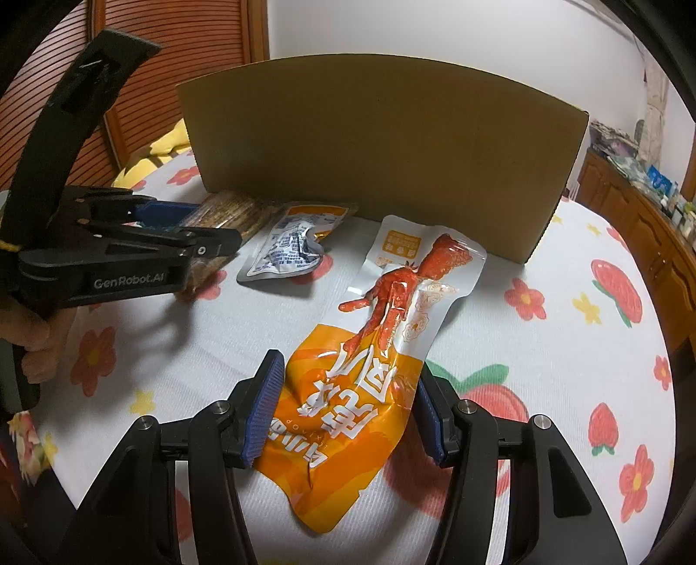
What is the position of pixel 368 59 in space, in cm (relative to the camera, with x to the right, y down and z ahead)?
(1.5, -12.2, 10.4)

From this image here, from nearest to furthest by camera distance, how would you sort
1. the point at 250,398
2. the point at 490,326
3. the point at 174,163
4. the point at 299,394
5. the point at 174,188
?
the point at 250,398, the point at 299,394, the point at 490,326, the point at 174,188, the point at 174,163

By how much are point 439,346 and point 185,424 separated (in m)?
0.118

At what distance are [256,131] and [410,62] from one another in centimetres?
12.0

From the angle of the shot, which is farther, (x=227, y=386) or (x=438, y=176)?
(x=438, y=176)

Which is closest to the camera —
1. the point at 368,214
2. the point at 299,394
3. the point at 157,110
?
the point at 299,394

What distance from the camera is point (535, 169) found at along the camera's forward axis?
113mm

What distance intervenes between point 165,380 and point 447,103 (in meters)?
0.212

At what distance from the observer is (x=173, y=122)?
0.659m

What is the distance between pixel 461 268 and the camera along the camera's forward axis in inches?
5.30

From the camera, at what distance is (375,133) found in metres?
0.141

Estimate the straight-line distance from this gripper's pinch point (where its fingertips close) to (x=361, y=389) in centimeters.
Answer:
3.2

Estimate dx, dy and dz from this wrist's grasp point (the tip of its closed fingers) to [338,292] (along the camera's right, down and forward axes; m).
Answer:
(-0.003, -0.034, 0.024)

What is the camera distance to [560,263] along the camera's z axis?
16.7cm

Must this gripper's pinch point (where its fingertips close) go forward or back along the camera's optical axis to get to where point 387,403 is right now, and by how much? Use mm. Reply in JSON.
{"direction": "back", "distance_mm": 36}

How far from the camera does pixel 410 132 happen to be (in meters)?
0.132

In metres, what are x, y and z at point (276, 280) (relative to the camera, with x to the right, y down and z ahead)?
(-0.040, -0.004, 0.161)

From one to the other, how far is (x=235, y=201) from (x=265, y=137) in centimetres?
5.4

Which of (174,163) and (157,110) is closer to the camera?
(174,163)

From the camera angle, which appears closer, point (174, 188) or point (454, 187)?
point (454, 187)

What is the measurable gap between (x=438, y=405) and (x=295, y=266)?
0.107 meters

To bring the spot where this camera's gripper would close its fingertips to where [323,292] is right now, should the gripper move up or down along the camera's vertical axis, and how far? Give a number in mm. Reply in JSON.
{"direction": "up", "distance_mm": 34}

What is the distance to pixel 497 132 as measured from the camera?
10.9 centimetres

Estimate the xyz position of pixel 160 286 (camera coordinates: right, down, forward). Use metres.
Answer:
(-0.076, 0.000, 0.095)

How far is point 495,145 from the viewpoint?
115 millimetres

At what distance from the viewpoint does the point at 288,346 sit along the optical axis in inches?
5.17

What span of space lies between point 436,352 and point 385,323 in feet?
0.113
